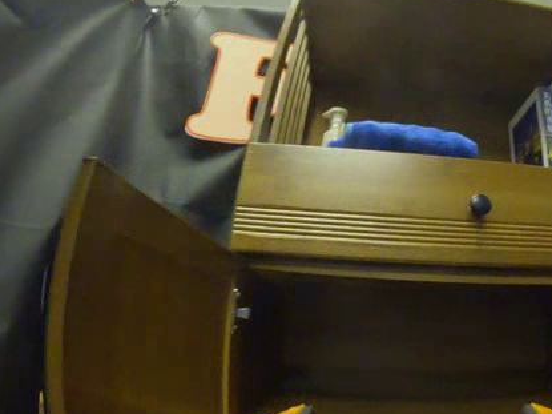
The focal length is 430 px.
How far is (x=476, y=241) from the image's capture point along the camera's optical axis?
0.412 metres

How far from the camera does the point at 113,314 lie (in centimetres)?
23.3

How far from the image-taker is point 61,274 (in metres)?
0.194

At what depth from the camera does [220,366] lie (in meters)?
0.406

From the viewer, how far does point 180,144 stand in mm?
893

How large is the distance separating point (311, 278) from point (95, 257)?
31.1cm

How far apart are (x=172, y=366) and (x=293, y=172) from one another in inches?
10.74

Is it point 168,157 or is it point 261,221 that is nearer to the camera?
point 261,221

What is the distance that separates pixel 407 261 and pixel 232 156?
0.546m

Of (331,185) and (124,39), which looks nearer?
(331,185)

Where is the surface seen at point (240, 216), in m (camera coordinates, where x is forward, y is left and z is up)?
(0.471, 0.040, -0.011)

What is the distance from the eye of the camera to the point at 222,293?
425 mm

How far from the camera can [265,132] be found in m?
0.553

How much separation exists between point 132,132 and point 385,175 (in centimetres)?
63.2

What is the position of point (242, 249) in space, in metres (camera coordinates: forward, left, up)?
(0.457, 0.037, -0.051)

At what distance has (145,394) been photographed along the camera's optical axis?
25.3 centimetres

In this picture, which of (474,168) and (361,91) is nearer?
(474,168)

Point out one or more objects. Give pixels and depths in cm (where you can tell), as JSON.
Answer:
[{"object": "brown wooden shoe cabinet", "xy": [444, 228], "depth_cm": 42.4}, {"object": "small bottle", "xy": [334, 127]}, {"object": "blue cloth", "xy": [403, 137], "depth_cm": 49.8}]
